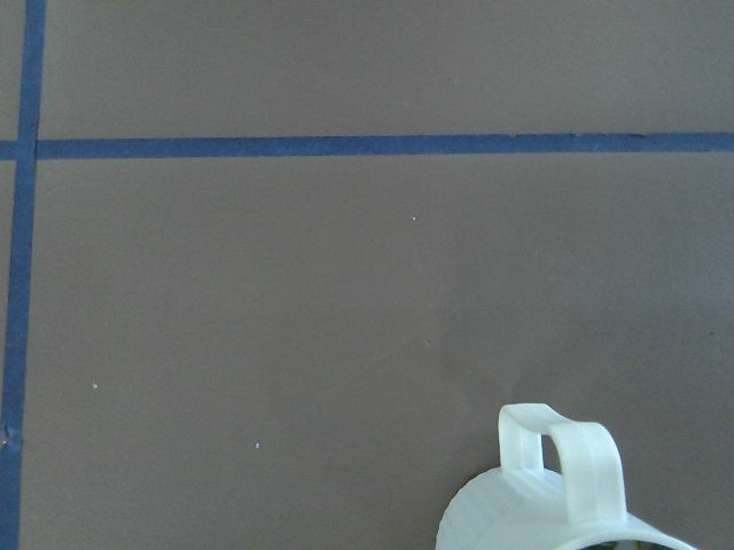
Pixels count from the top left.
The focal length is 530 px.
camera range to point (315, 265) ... 25.4 centimeters
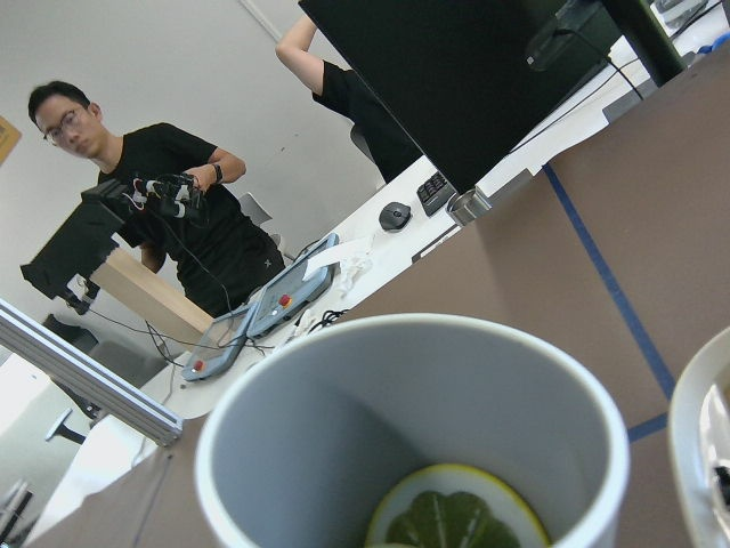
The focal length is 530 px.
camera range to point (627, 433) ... 35.6 centimeters
